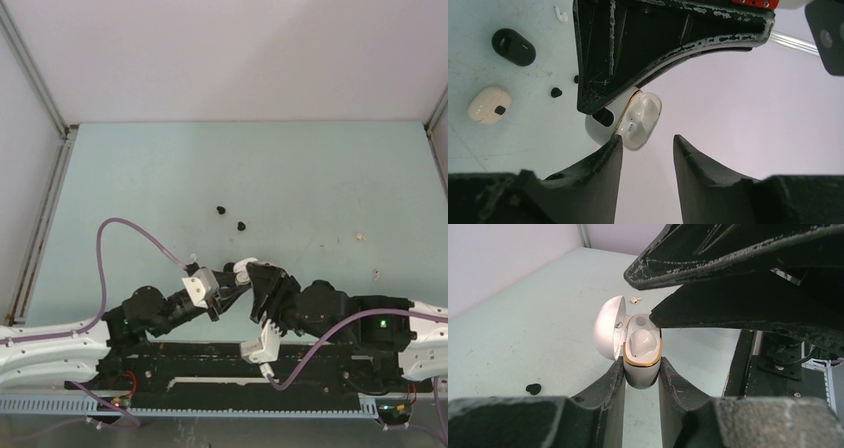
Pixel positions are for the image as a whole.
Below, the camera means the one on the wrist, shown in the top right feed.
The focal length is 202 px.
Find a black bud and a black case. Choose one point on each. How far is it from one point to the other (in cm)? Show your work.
Black bud: pixel (556, 92), depth ≈ 41.8 cm
Black case: pixel (513, 47), depth ≈ 27.0 cm
Gap in the image plane ≈ 4.8 cm
Depth gap = 41.8 - 27.0 = 14.8 cm
Distance = sqrt(gap in the image plane^2 + depth gap^2) = sqrt(4.8^2 + 14.8^2) = 15.6 cm
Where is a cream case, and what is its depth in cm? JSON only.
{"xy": [489, 104], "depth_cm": 26.9}
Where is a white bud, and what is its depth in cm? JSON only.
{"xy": [559, 14], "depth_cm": 35.3}
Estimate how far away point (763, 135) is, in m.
0.75
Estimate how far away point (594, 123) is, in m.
0.15
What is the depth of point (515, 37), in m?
0.27
